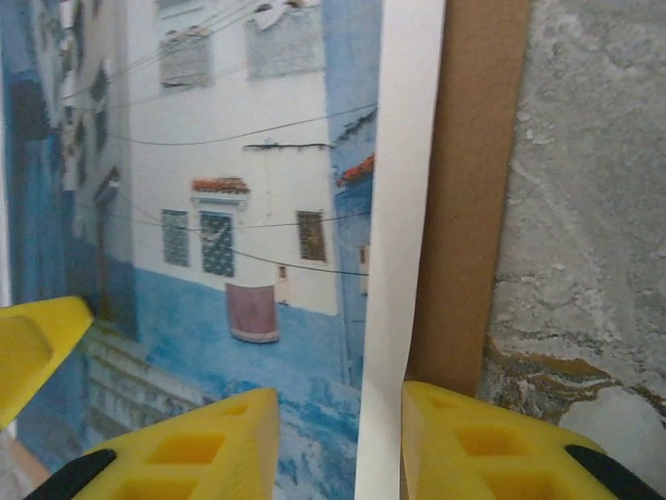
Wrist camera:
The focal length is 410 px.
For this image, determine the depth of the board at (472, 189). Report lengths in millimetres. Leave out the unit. 88
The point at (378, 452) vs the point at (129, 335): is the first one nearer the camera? yes
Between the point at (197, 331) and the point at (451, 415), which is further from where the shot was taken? point at (197, 331)
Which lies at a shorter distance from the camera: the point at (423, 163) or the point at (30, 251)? point at (423, 163)
